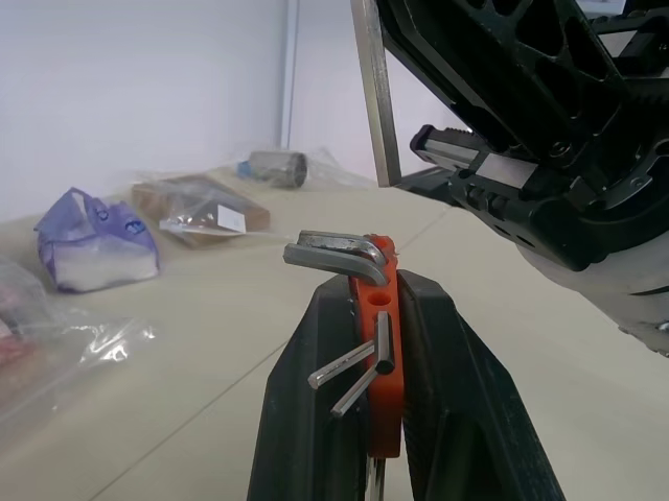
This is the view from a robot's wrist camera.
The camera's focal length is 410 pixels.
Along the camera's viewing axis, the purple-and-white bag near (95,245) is 38.7 cm out.
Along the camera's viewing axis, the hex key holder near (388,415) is 6.6 cm out.
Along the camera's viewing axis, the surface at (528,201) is 9.4 cm out.
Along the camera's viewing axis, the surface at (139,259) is 41.2 cm out.
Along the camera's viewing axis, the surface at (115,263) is 39.9 cm out.
